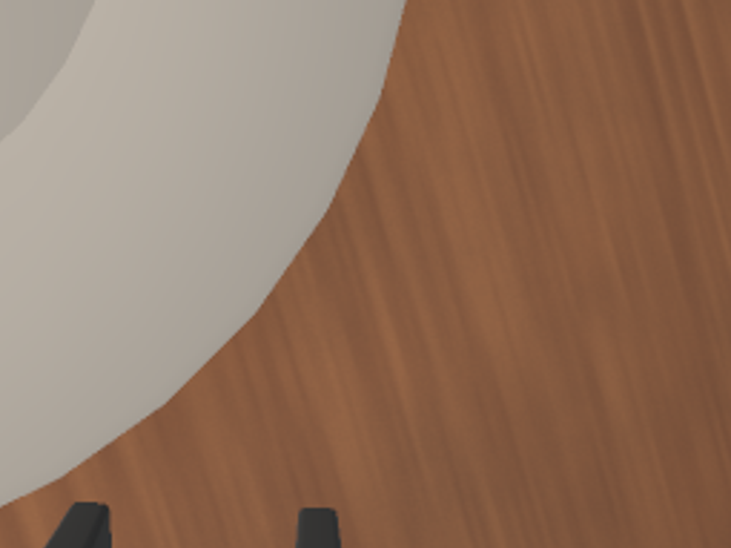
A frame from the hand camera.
- Quick one: depth of pixel (265, 167)?
A: 17.1 cm
B: 30.5 cm
- A
- Compute the depth difference, pixel (715, 230) minus pixel (84, 196).
A: 1.8 cm
B: 3.2 cm
C: 1.0 cm
D: 5.7 cm
- B
- Does pixel (629, 460) or pixel (245, 205) sit farther from the camera?
A: pixel (629, 460)
B: pixel (245, 205)
- A
- What's the depth to pixel (440, 208)?
A: 6.8 cm
B: 19.1 cm
C: 4.0 cm
D: 11.4 cm
- B
- What's the distance from my viewpoint to pixel (110, 400)?
A: 16.7 cm
B: 24.9 cm
- A
- Could you tell me how far apart pixel (110, 400) and pixel (440, 208) really are?
A: 13.1 cm
B: 7.6 cm
- B
